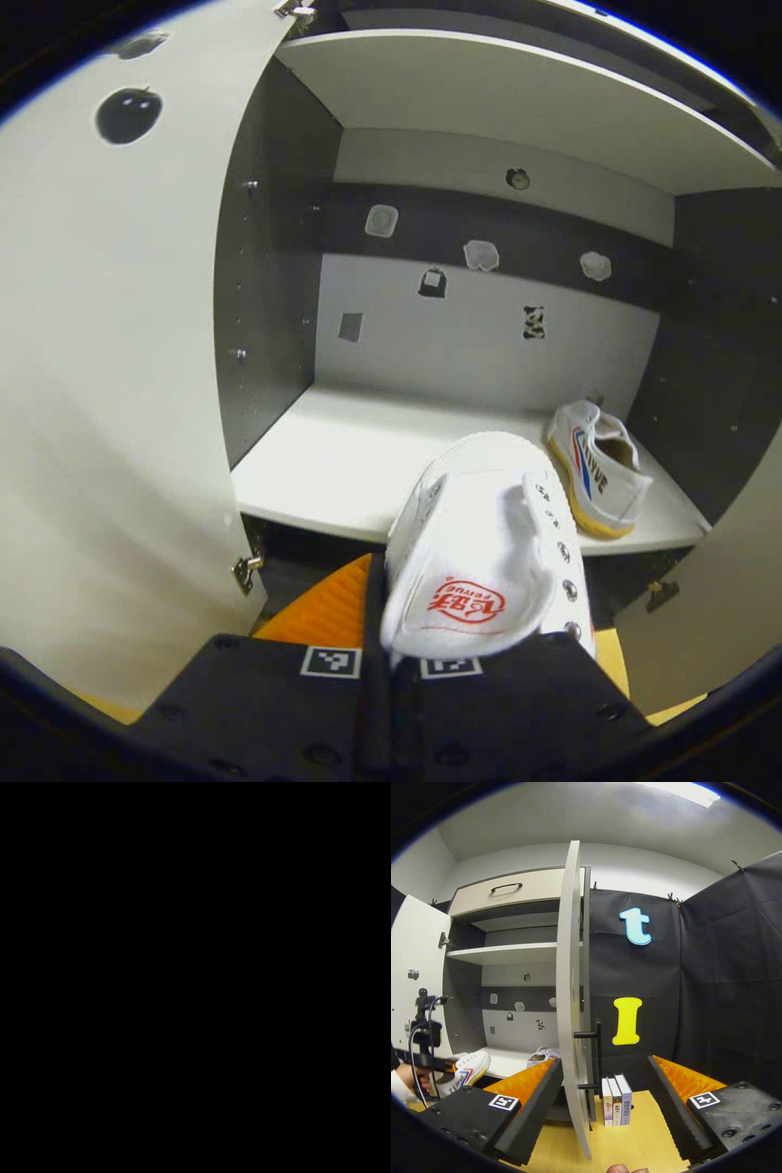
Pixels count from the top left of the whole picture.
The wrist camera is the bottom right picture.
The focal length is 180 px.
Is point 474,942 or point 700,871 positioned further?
point 700,871

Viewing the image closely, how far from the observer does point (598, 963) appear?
0.998m

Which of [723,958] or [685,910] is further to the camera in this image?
[685,910]

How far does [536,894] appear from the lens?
1.532 ft

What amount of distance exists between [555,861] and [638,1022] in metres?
1.528

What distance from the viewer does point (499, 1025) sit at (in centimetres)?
71.7

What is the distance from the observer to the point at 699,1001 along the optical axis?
84.6 cm

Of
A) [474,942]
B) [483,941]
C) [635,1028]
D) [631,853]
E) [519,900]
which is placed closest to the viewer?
[519,900]

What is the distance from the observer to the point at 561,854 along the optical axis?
3.788 ft

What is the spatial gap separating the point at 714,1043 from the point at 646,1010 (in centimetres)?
46.8

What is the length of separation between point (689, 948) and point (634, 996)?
1.687 feet

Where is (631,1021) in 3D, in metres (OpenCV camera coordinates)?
(0.268, 0.301, 0.986)

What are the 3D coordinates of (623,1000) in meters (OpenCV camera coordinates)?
(0.213, 0.157, 0.993)

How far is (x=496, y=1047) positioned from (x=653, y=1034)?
91.0 cm

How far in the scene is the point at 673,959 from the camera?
1.033m

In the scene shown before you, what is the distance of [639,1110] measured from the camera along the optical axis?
557mm

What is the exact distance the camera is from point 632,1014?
3.247ft
